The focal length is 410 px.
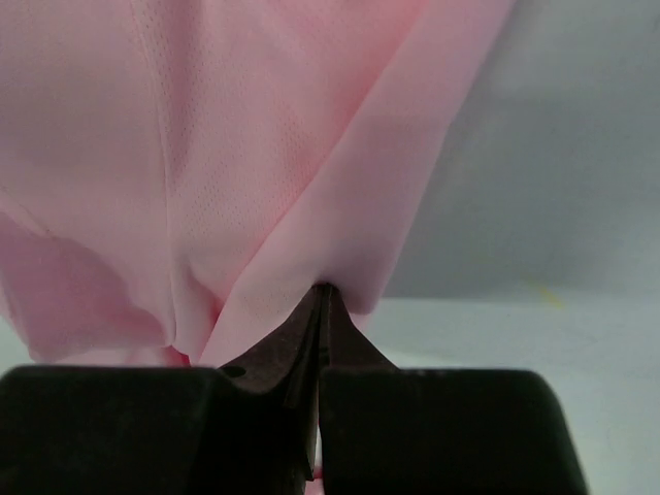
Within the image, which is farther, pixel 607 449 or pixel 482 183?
pixel 607 449

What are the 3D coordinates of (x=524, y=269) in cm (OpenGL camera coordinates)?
(5.7, -0.7, -12.3)

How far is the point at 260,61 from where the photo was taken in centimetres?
10.2

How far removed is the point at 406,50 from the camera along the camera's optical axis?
93 mm

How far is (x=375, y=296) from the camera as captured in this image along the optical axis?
142 millimetres

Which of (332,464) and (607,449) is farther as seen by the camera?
(607,449)

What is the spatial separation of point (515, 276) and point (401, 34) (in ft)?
0.26

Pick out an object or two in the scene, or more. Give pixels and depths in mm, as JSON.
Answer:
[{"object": "pink t-shirt", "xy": [207, 155], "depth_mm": 120}]

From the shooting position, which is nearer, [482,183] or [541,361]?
[482,183]

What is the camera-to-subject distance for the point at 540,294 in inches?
5.05

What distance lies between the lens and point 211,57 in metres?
0.10

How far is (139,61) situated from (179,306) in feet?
0.30

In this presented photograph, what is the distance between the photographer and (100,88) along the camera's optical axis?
0.11 metres

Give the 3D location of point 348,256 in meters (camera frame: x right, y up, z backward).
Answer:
(0.003, -0.003, -0.130)

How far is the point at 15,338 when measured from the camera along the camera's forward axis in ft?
0.72

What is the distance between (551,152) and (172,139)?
0.10m

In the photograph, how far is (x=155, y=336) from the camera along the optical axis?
182 mm

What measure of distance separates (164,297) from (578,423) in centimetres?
17.9
